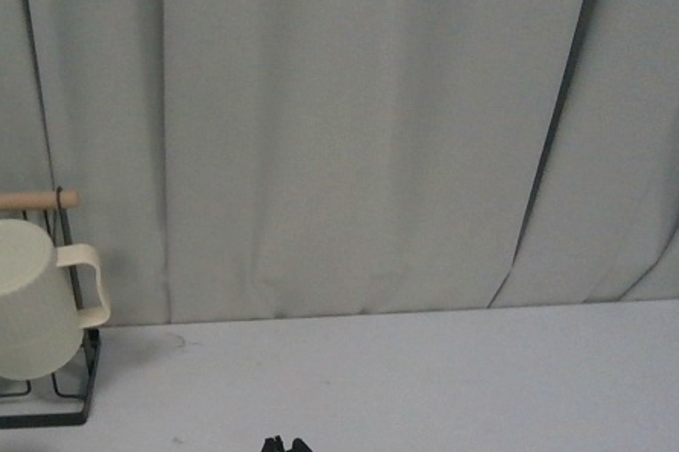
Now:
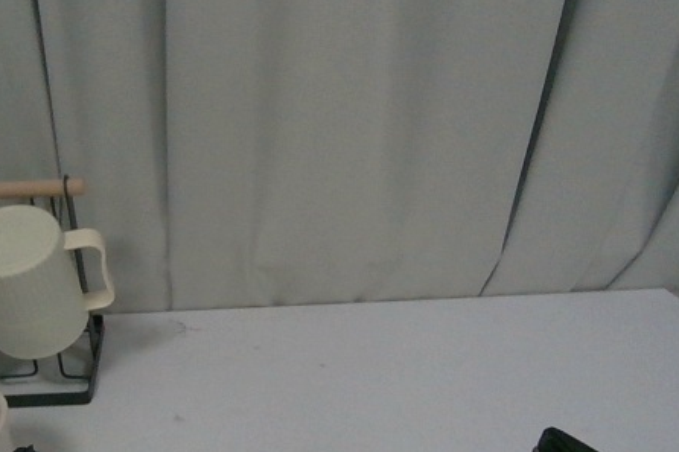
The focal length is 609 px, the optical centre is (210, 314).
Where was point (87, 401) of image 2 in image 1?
[82, 421]
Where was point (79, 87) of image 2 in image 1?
[73, 94]
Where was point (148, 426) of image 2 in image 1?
[146, 449]
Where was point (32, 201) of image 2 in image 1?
[25, 214]
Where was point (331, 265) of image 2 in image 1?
[335, 277]
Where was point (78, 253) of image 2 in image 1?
[72, 269]
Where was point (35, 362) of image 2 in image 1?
[28, 382]
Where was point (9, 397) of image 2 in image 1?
[2, 419]
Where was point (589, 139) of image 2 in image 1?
[606, 147]
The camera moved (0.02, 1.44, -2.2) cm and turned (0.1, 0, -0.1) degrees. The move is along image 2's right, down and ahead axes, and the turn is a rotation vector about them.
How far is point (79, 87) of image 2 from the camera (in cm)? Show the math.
In image 1: (73, 94)
Lens distortion: small
Corrected for the turn = (73, 94) rotated by (-0.1, 0, 0.1) degrees = (73, 95)
Disparity in y = 95 - 87 = 8 px, too small to triangulate
Depth: about 49.2 cm
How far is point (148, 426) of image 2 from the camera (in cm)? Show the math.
In image 1: (146, 449)
Lens distortion: small
Corrected for the turn = (146, 449) rotated by (-0.1, 0, 0.1) degrees = (146, 450)
Disparity in y = 450 - 426 = 24 px
Pixels from centre = 450 - 314 = 136 px
Depth = (focal length * move down - pixels from centre * move ahead) / disparity = (609 * 1.44 - 136 * (-2.2)) / 24 = (876.96 - (-299.2)) / 24 = 1176.16 / 24 = 49.0 cm
